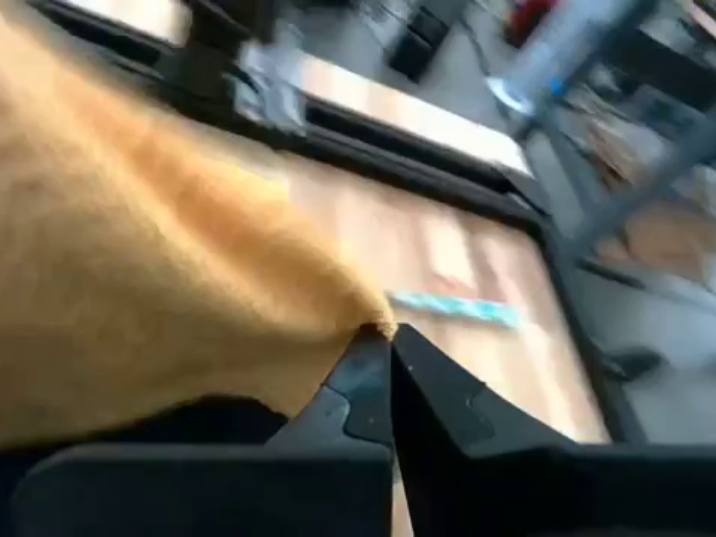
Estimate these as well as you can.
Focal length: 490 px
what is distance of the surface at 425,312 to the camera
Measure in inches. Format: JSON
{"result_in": 15.7}

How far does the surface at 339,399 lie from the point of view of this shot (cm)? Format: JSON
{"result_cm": 6.9}

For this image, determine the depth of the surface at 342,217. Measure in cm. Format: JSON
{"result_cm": 41.7}

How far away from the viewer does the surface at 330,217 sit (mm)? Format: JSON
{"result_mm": 409}

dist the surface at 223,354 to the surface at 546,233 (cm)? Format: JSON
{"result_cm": 48.4}

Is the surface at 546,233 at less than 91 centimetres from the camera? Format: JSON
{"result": true}

